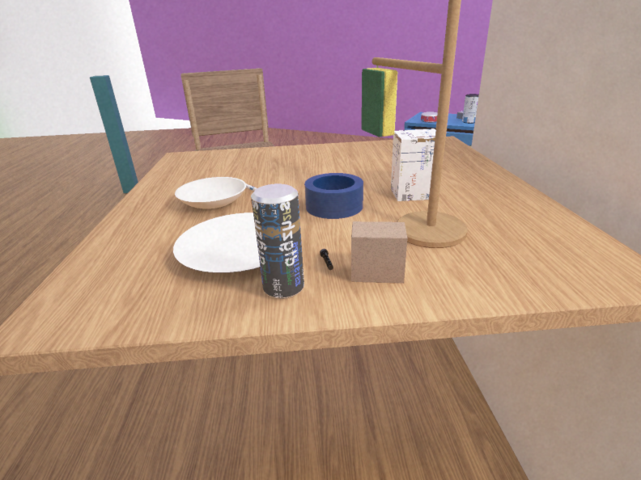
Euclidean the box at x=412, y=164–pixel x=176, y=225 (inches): 17.0
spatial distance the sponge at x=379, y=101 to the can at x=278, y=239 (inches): 12.6
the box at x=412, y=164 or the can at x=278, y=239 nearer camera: can
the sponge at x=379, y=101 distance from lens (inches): 24.7
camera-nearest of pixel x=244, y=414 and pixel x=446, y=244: pixel x=446, y=244
